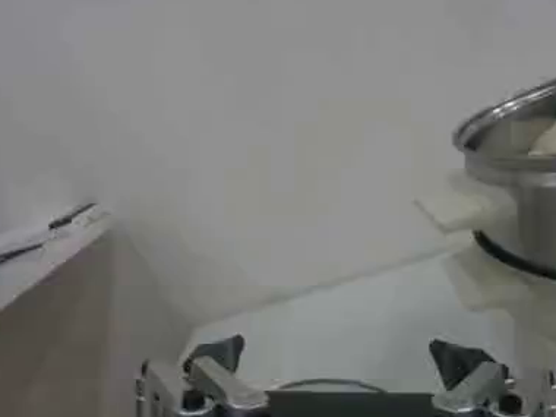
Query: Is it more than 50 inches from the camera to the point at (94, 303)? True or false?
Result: false
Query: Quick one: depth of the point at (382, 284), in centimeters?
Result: 67.3
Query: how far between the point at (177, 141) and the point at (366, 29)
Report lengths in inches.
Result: 11.9
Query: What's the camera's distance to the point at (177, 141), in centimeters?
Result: 70.7
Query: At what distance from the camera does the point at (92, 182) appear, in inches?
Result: 29.4
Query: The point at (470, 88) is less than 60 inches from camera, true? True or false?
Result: true
